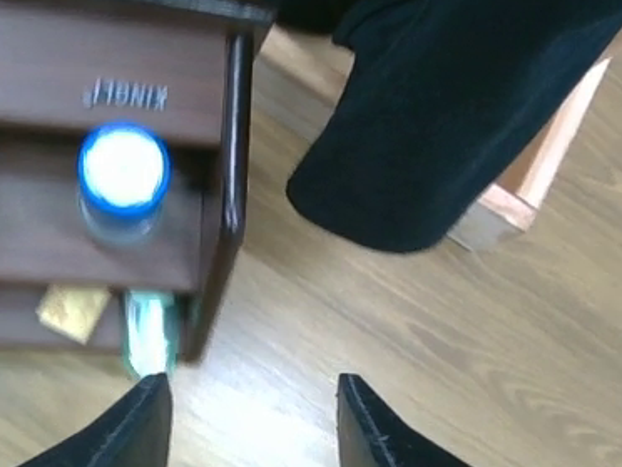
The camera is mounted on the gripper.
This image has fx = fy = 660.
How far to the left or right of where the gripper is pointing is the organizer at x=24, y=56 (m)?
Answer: Roughly 0.077 m to the left for the organizer at x=24, y=56.
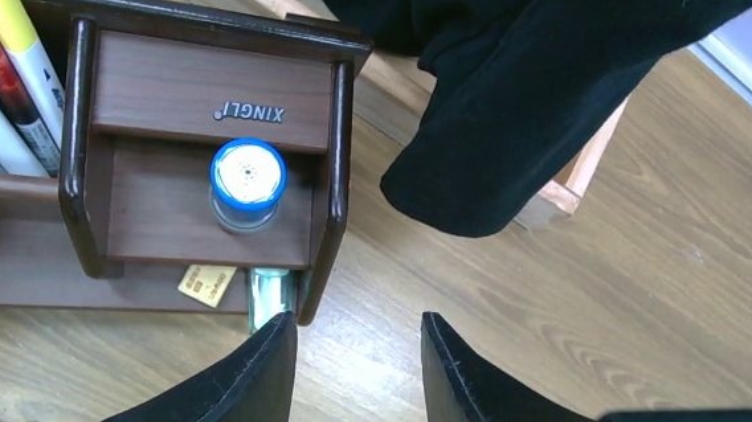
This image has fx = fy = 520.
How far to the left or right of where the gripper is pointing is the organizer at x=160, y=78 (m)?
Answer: Roughly 0.080 m to the left for the organizer at x=160, y=78.
